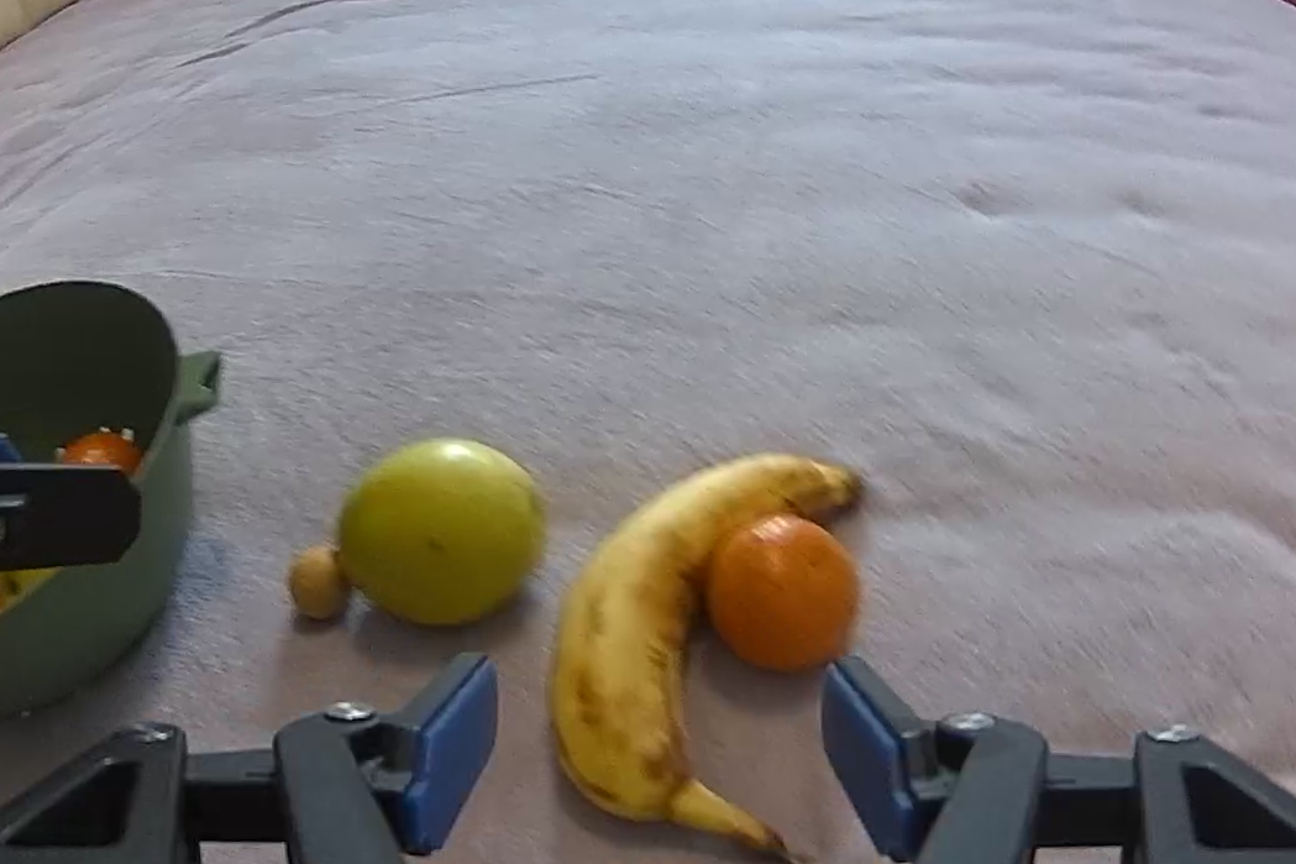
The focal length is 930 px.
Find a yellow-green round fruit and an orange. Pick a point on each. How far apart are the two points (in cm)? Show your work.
Yellow-green round fruit: pixel (442, 529), depth: about 28.4 cm
Orange: pixel (785, 595), depth: about 27.4 cm
Gap across the image: about 10.7 cm
Depth gap = 28.4 - 27.4 = 1.0 cm
Distance = sqrt(gap across the image^2 + depth gap^2) = sqrt(10.7^2 + 1.0^2) = 10.7 cm
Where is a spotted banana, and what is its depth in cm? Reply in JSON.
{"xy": [640, 626], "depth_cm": 27.4}
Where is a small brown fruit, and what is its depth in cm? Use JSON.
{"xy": [315, 579], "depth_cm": 30.9}
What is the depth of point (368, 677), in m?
0.30
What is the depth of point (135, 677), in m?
0.29
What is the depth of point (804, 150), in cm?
56.2
